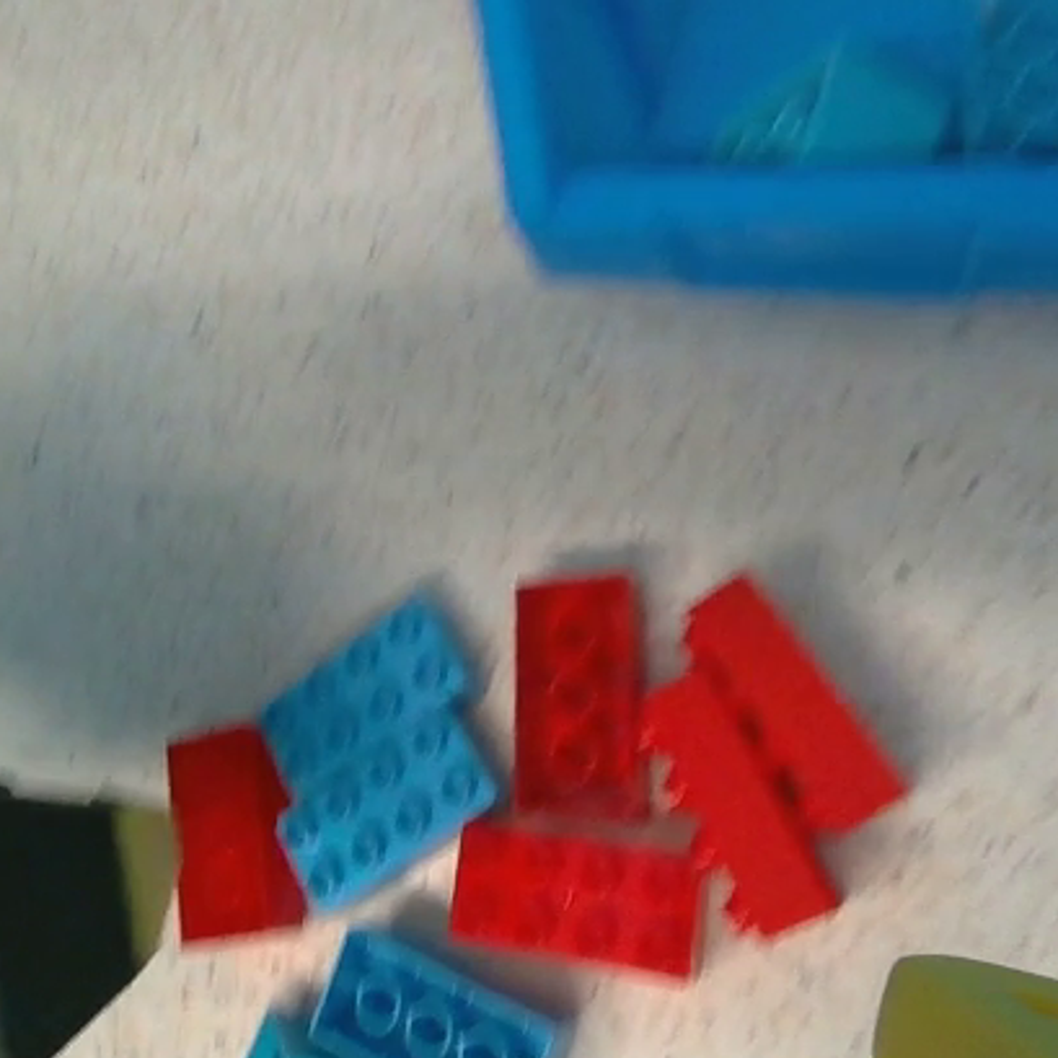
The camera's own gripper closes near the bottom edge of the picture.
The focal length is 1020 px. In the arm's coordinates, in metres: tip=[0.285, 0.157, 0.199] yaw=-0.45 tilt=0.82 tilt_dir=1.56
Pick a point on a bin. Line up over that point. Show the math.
Bin: pixel (818, 221)
Where the gripper would land: (723, 939)
Gap right in the image ≈ 0.044 m
Gap up in the image ≈ 0.161 m
Image right, in the arm's axes = (cos(yaw), sin(yaw)) = (cos(-0.45), sin(-0.45)) = (0.900, -0.435)
Image up, in the arm's axes = (-sin(yaw), cos(yaw)) = (0.435, 0.900)
Move = gap right · image right + gap up · image up = 0.044 · (0.900, -0.435) + 0.161 · (0.435, 0.900) = (0.110, 0.126) m
New position = tip + move = (0.285, 0.157) + (0.110, 0.126) = (0.395, 0.283) m
Distance to move = √(0.110² + 0.126²) = 0.167 m
Already lined up (within 0.02 m)? 0.167 ≥ 0.02, so no
